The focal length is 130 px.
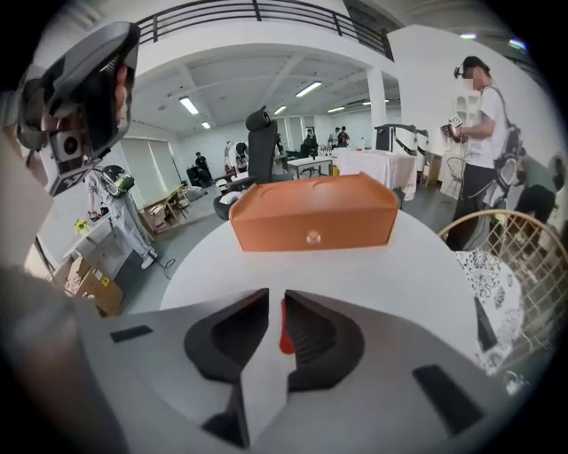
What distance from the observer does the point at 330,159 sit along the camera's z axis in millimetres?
1957

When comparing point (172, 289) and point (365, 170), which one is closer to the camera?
point (172, 289)

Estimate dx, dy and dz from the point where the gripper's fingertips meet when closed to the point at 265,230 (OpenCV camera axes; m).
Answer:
(-0.013, -0.048, 0.090)

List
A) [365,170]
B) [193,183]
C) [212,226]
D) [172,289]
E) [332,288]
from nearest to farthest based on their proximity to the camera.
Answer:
[332,288] → [172,289] → [365,170] → [212,226] → [193,183]

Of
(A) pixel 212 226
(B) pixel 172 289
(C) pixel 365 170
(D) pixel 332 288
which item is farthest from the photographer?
(A) pixel 212 226

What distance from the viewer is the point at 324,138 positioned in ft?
17.69

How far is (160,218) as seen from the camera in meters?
2.49

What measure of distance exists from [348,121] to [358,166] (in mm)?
5714

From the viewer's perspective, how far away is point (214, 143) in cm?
494.9

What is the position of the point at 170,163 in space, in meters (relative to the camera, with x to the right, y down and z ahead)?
(-4.402, -2.570, 4.264)

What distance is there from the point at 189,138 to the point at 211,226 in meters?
5.20

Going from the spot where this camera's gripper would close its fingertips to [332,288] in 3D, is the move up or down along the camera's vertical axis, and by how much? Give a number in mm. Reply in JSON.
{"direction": "down", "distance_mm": 22}

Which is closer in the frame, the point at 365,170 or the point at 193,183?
the point at 365,170

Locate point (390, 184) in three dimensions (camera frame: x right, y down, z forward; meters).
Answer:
(0.919, -0.348, 0.897)

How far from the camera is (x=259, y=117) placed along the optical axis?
2.833ft

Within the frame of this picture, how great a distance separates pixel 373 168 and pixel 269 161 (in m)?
0.86

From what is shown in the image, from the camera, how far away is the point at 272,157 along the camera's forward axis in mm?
930

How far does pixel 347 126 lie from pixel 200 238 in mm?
6758

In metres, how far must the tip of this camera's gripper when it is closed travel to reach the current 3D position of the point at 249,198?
0.18

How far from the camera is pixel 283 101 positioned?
358.3cm

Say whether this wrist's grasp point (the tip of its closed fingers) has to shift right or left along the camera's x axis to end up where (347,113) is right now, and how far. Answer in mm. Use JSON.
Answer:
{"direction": "right", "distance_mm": 2933}

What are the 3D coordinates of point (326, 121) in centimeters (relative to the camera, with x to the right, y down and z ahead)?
(213.3, -482.0, 505.8)

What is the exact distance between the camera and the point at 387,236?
0.555 feet

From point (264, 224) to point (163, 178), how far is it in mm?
5710

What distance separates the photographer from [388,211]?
0.15m

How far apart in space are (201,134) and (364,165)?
254.18 inches
